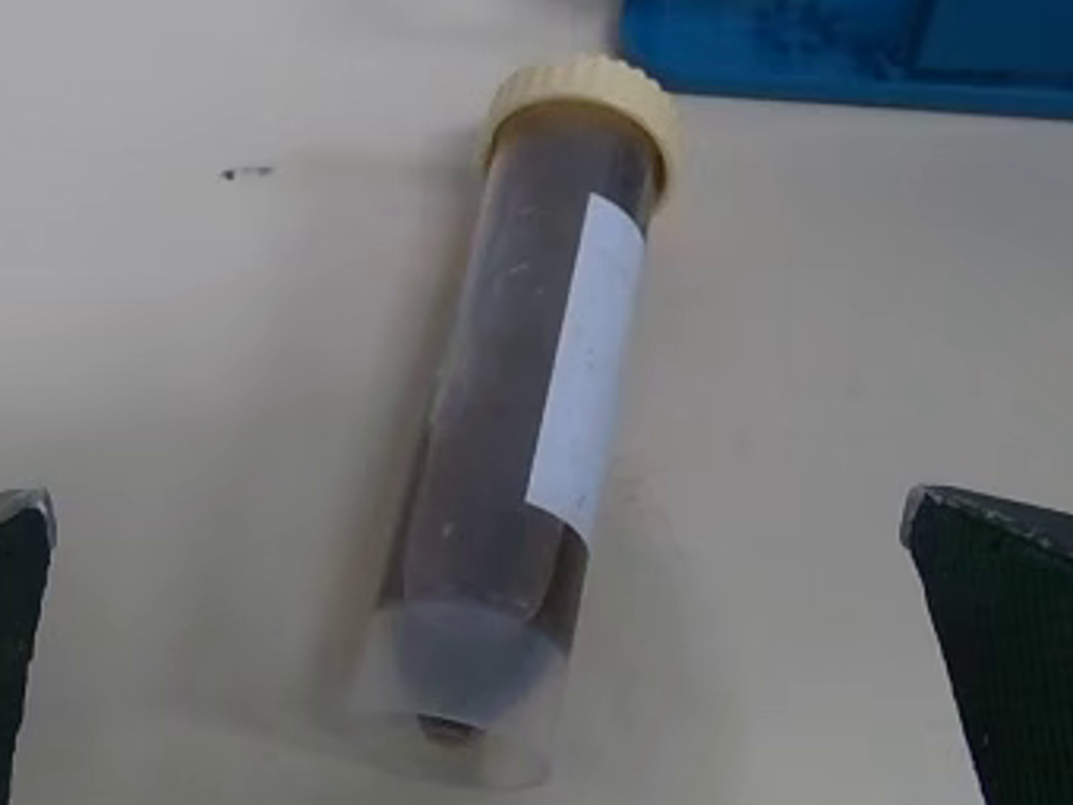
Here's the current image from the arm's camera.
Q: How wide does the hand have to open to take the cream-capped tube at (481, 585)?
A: 1.0 inches
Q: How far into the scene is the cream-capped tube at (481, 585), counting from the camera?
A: 6.3 inches
